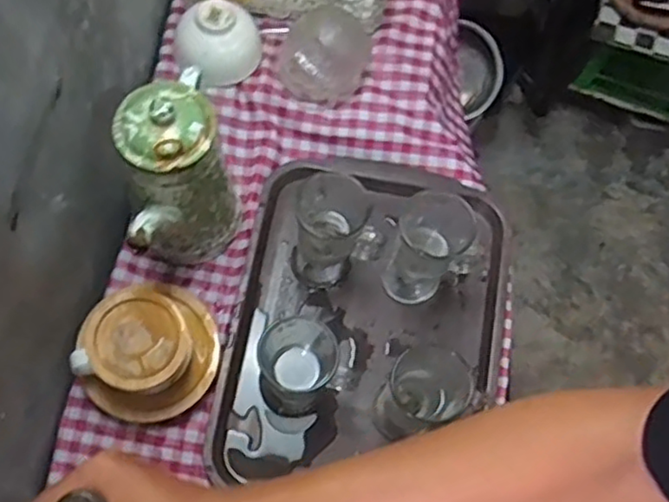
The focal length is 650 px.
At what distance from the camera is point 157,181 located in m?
0.638

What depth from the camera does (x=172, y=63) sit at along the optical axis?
32.95 inches

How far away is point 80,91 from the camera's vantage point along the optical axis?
0.641 m

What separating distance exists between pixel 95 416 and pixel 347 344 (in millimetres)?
300

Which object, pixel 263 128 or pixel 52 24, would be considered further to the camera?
pixel 263 128

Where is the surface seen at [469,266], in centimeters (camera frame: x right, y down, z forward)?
(14.5, 2.0, 72.8)

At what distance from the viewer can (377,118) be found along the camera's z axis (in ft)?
2.752

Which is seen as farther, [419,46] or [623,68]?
[623,68]

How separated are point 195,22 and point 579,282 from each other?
3.866 ft

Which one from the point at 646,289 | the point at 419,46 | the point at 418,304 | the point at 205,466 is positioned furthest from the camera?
the point at 646,289

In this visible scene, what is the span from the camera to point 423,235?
0.751 metres

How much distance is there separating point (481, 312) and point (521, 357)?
82.8 cm

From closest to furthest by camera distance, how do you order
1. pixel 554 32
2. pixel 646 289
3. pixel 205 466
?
1. pixel 205 466
2. pixel 554 32
3. pixel 646 289

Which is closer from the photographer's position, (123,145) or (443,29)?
(123,145)

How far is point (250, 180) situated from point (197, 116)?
0.197 m

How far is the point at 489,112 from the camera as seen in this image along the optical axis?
168.6 centimetres

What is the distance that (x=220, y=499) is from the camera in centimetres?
37.1

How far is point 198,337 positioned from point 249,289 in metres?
0.086

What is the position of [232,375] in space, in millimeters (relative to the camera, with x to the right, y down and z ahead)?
(-117, 142, 718)

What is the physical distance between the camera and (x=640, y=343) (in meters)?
1.593

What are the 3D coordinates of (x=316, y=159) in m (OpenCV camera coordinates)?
(-0.025, -0.113, 0.842)

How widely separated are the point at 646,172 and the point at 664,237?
7.05 inches

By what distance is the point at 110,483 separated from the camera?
0.362 meters
